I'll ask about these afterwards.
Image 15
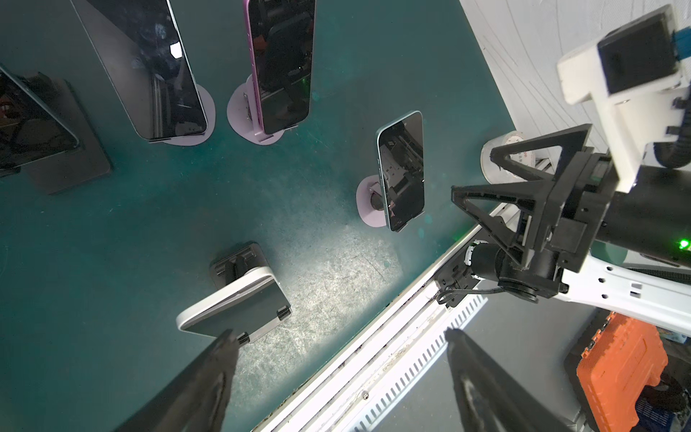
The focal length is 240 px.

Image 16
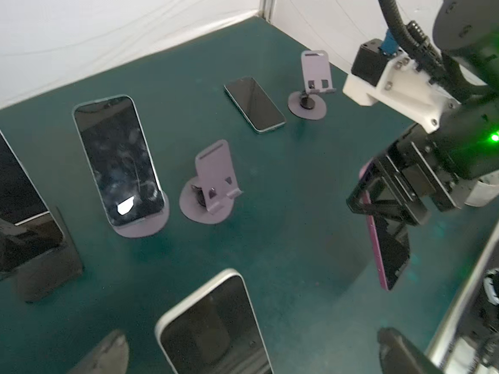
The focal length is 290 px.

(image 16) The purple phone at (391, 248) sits 27.9cm from the gripper's fingertips.
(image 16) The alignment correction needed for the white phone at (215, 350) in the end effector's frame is 2.6cm to the left and 12.3cm down.
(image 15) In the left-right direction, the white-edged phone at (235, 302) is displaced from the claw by 8.1cm to the left.
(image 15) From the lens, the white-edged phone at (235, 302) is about 19.1cm away.
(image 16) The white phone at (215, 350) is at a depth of 22.6cm.
